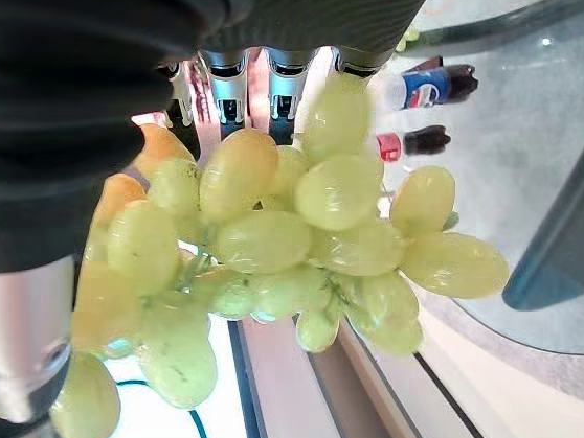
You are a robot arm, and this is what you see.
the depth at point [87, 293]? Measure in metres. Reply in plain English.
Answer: About 0.075 meters from the camera.
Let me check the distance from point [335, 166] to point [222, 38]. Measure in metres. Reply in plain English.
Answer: Roughly 0.042 meters.
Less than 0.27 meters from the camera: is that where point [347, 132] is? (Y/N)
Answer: Y
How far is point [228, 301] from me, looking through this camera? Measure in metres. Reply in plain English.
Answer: Close to 0.093 meters.
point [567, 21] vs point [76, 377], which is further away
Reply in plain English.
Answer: Point [567, 21] is further.
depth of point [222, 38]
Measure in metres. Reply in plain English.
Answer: 0.079 meters or so.
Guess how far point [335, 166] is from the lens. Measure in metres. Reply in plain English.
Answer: Looks like 0.091 meters.
